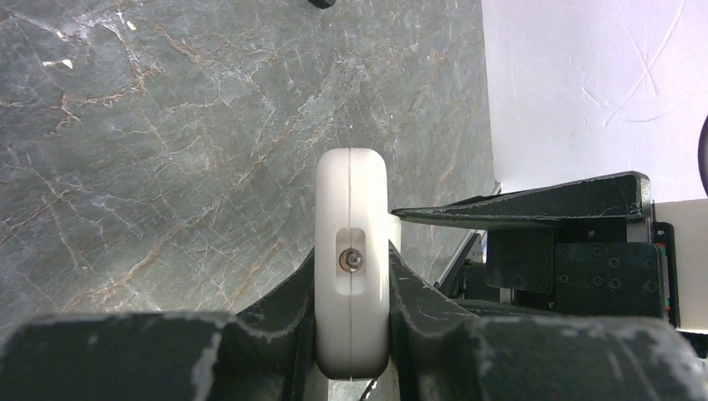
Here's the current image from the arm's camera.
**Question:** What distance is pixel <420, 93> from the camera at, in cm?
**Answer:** 40.2

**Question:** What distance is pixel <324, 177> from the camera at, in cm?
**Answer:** 8.3

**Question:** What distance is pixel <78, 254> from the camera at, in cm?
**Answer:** 13.7

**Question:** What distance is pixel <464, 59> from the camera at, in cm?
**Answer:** 53.8

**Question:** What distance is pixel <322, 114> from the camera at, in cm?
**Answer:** 26.0

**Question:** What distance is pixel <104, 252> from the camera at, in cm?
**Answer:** 14.5

